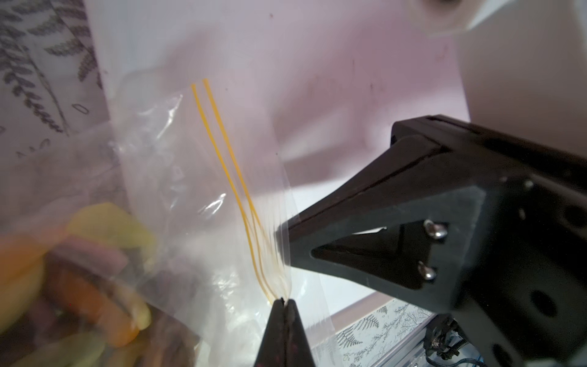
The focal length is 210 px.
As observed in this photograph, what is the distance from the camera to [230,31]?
9.5 centimetres

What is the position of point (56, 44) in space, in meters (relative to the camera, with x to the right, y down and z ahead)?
(-0.085, -0.051, 0.076)

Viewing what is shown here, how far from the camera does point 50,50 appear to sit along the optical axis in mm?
76

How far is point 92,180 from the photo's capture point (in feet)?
0.297

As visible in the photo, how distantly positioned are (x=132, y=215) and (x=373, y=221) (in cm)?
11.1

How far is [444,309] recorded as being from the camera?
87 mm

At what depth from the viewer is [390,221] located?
8.0 centimetres

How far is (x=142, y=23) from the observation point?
0.270 feet

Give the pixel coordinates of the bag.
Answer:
[190, 159]

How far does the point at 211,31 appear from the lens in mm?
92

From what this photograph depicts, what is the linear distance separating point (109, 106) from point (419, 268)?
0.147 meters

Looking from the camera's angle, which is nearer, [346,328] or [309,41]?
[309,41]

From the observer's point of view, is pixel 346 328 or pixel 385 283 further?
pixel 346 328

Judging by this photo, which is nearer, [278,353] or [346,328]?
[278,353]

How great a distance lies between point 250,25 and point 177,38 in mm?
34

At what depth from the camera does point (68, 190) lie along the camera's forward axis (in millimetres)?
88

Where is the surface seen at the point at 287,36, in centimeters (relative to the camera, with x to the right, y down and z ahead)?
(0.0, -7.6, 10.8)

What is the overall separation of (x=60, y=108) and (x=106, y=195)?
35mm
